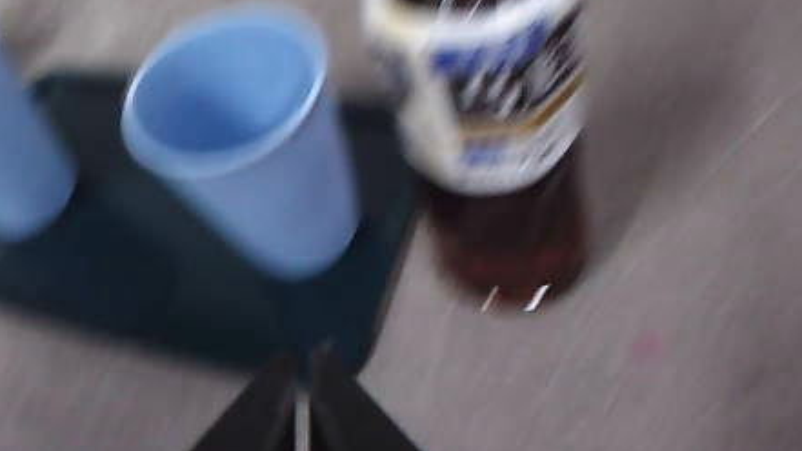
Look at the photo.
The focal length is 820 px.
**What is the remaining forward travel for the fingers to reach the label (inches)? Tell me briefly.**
Close to 4.9 in.

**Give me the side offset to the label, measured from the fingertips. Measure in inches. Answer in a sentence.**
It's 2.1 in to the right.

